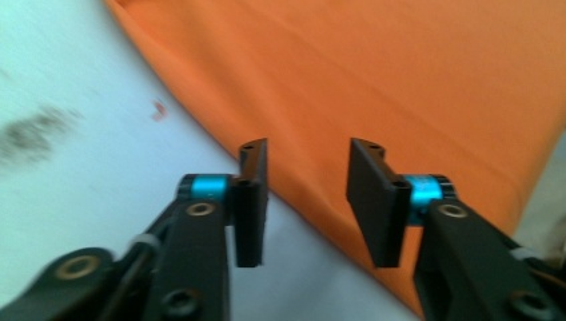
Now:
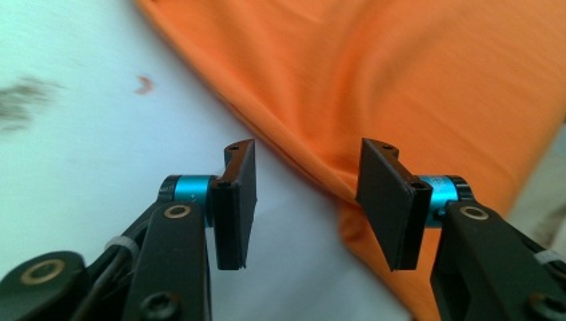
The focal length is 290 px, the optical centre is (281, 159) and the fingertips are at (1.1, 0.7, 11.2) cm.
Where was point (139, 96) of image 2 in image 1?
[155, 122]
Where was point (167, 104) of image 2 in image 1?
[181, 129]
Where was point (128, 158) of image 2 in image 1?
[147, 183]
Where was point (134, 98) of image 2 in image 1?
[150, 123]
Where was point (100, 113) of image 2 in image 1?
[118, 139]
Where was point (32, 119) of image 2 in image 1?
[54, 149]
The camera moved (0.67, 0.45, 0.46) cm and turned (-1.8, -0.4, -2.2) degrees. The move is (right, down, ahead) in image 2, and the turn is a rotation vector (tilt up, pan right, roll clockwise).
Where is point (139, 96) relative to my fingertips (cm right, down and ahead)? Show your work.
Match in image 1: (155, 122)
Lens distortion: small
With the camera's turn undone = (155, 122) rotated by (1.8, 0.4, 2.2) degrees = (158, 108)
Disparity in x = 158 - 139 = 19 px
Pixels from centre = 158 - 281 = -123 px
Depth = (focal length * move right - pixels from centre * move ahead) / disparity = (290 * 0.67 - (-123) * 0.46) / 19 = (194.3 - (-56.58)) / 19 = 250.88 / 19 = 13.2 cm
Right of the camera = (x - centre x) * depth / focal length = (139 - 281) * 13.2 / 290 = -6.5 cm
Down from the camera = (y - centre y) * depth / focal length = (96 - 159) * 13.2 / 290 = -2.9 cm
Offset = (right, down, depth) - fingertips = (-6.5, -2.9, 13.2) - (1.1, 0.7, 11.2) = (-7.6, -3.6, 2.0) cm
Between the fingers? no
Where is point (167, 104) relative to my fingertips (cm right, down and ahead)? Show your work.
Match in image 1: (181, 129)
Lens distortion: small
With the camera's turn undone = (181, 129) rotated by (1.8, 0.4, 2.2) degrees = (184, 116)
Disparity in x = 184 - 167 = 17 px
Pixels from centre = 184 - 281 = -97 px
Depth = (focal length * move right - pixels from centre * move ahead) / disparity = (290 * 0.67 - (-97) * 0.46) / 17 = (194.3 - (-44.62)) / 17 = 238.92 / 17 = 14.1 cm
Right of the camera = (x - centre x) * depth / focal length = (167 - 281) * 14.1 / 290 = -5.5 cm
Down from the camera = (y - centre y) * depth / focal length = (104 - 159) * 14.1 / 290 = -2.7 cm
Offset = (right, down, depth) - fingertips = (-5.5, -2.7, 14.1) - (1.1, 0.7, 11.2) = (-6.6, -3.4, 2.9) cm
Between the fingers? no
